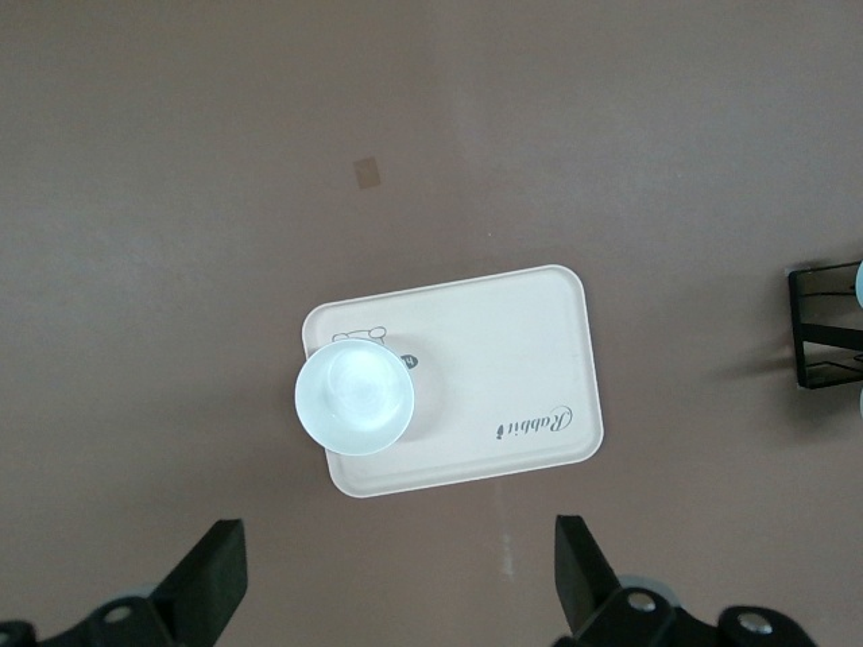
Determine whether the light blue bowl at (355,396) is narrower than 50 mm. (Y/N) N
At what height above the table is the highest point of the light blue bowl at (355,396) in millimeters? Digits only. 47
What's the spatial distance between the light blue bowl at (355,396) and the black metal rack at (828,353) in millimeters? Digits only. 519
